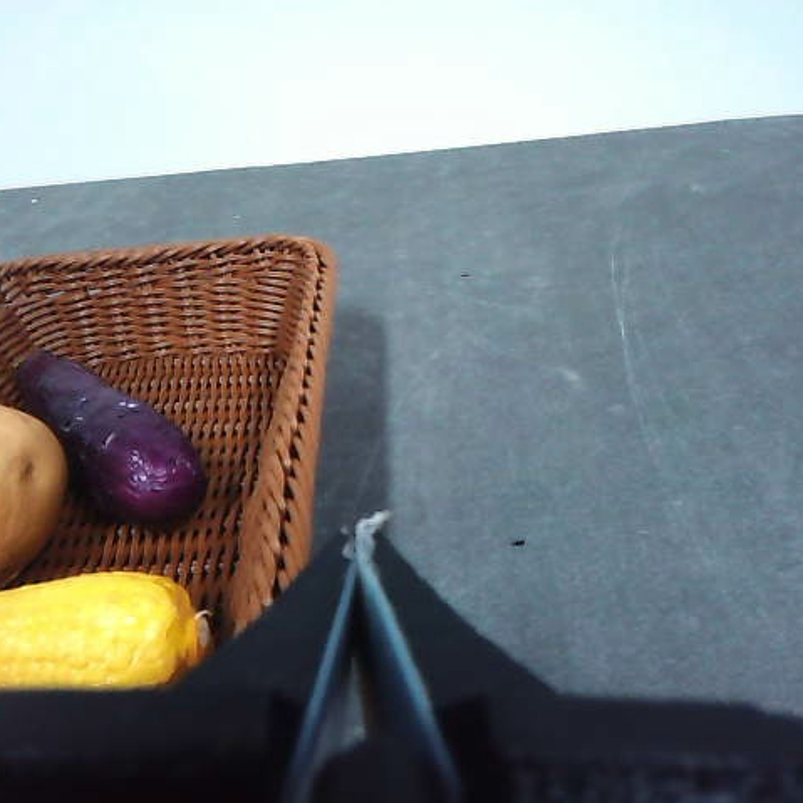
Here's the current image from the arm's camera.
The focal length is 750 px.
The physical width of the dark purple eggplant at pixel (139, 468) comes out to 3 cm.
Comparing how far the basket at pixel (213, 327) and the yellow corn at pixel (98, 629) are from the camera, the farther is the basket.
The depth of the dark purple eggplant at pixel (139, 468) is 27 cm.
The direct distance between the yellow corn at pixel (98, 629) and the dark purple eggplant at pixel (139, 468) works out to 8 cm.
